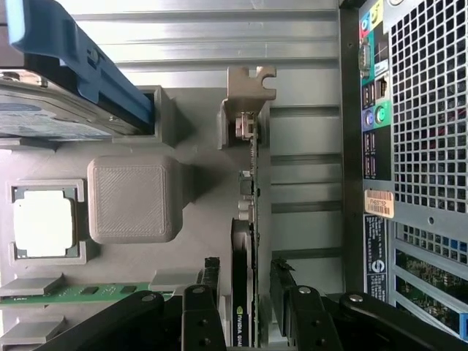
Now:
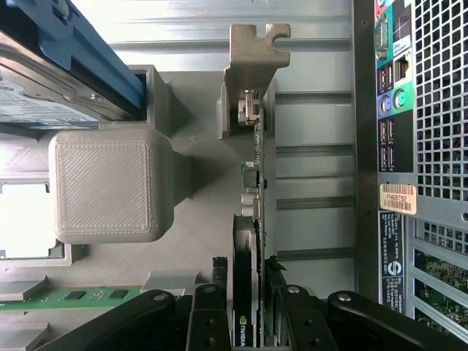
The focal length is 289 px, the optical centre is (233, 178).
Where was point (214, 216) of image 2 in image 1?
[215, 219]
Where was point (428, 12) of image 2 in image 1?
[401, 41]
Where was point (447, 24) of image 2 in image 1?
[416, 53]
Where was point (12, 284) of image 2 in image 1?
[33, 281]
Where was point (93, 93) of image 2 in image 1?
[112, 116]
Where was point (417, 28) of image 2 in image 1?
[393, 54]
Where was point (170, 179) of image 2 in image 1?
[180, 193]
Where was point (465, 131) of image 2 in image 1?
[431, 147]
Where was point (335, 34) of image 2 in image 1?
[324, 53]
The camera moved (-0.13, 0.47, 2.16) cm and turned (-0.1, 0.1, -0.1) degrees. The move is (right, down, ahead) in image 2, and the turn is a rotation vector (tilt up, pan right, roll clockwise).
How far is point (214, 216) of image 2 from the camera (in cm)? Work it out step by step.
In image 1: (215, 219)
Lens distortion: small
With the camera's turn undone = (215, 219) rotated by (0.1, -0.1, 0.1) degrees = (214, 218)
Parallax in y = 218 - 216 = 2 px, too small to triangulate
Depth ~ 21.3 cm
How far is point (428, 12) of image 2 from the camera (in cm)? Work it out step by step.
In image 1: (401, 41)
Lens distortion: small
With the camera's turn undone = (401, 41) rotated by (0.1, -0.1, 0.1) degrees = (401, 41)
Parallax in y = 41 - 12 = 29 px
Pixels from centre = 41 - 178 = -137 px
Depth = (focal length * move down - pixels from centre * move ahead) / parallax = (289 * 0.47 - (-137) * 2.16) / 29 = (135.83 - (-295.92)) / 29 = 431.75 / 29 = 14.9 cm
